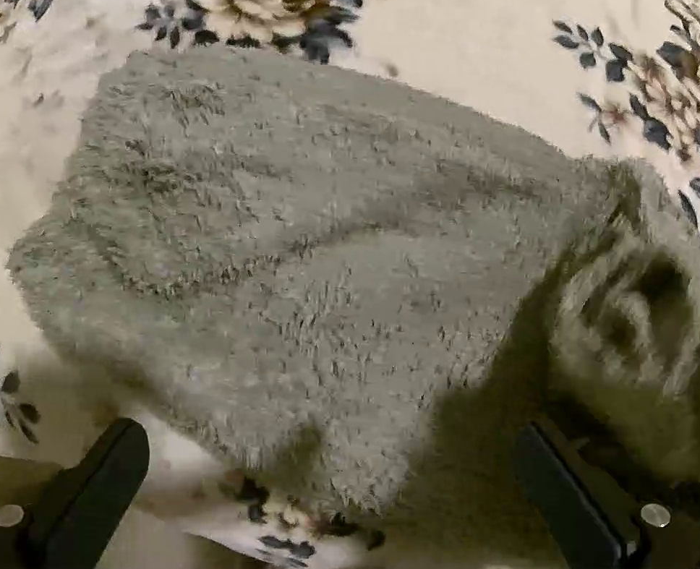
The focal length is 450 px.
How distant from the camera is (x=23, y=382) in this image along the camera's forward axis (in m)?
0.23

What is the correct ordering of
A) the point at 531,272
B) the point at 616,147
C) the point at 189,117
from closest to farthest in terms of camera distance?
1. the point at 189,117
2. the point at 531,272
3. the point at 616,147

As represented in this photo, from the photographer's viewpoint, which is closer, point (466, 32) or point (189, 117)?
point (189, 117)

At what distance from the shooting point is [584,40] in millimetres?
286

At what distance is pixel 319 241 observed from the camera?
0.745ft

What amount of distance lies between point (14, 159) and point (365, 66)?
245 millimetres

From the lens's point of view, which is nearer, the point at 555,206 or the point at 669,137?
the point at 555,206

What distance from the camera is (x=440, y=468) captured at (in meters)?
0.23

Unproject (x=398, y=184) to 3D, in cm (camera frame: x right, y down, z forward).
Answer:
(2.6, -5.4, 23.4)

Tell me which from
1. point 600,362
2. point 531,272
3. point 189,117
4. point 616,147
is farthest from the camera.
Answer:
point 616,147

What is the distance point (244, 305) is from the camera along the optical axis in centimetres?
22.3

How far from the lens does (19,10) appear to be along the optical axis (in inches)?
9.27

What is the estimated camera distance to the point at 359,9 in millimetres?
265

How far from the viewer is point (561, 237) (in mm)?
234

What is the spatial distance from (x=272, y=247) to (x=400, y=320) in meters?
0.08

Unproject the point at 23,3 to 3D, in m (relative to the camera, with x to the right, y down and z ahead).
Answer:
(-0.268, -0.237, 0.237)

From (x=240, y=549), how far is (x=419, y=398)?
0.508ft

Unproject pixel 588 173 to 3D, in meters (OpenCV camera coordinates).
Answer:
(0.143, -0.066, 0.232)

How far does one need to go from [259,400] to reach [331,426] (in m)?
0.04

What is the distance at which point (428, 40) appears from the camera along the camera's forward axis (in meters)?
0.27

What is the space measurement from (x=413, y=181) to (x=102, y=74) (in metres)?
0.21

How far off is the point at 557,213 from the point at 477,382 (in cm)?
10.7

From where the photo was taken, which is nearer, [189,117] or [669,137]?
[189,117]
